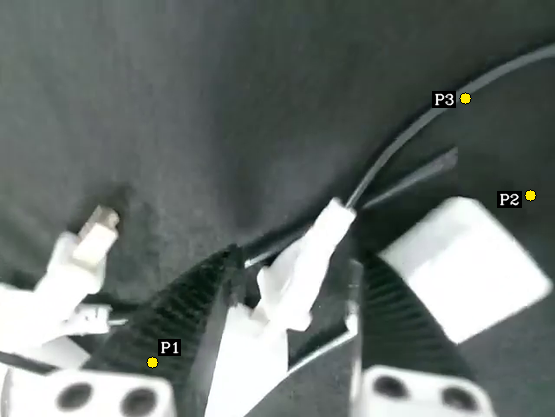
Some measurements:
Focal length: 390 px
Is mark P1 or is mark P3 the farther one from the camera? Mark P3
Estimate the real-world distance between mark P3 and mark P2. Approximately 1.6 in
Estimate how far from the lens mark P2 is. Approximately 4.8 in
